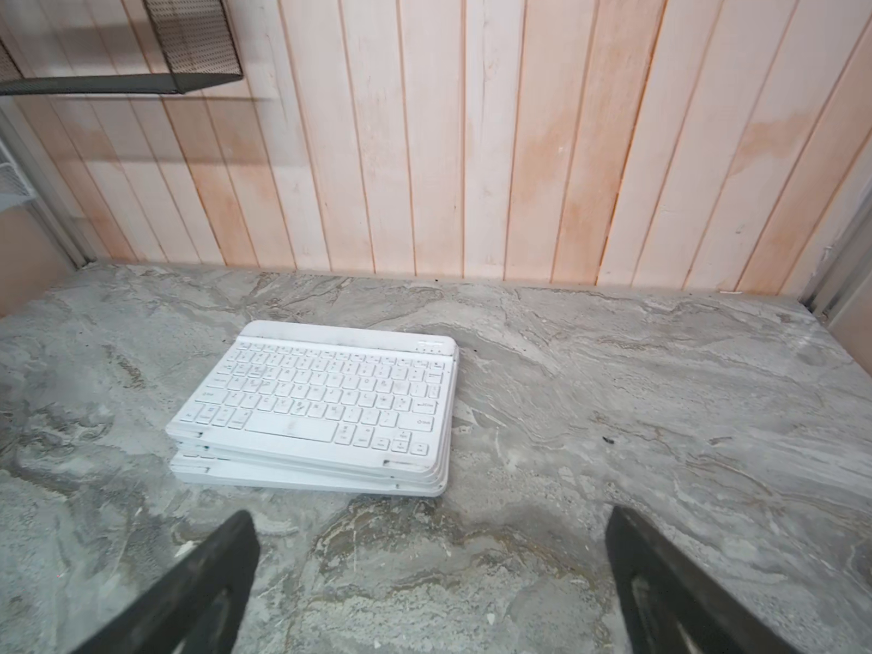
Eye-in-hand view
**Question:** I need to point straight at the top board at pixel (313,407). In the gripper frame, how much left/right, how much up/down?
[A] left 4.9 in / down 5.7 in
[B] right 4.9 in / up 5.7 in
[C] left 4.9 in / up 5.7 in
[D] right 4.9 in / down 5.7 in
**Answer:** A

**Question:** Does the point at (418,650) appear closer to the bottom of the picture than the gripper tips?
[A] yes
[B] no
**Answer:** A

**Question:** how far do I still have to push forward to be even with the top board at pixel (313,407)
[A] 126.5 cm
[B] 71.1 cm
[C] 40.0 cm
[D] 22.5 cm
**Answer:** D

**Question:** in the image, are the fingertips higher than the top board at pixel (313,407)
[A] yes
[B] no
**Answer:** B

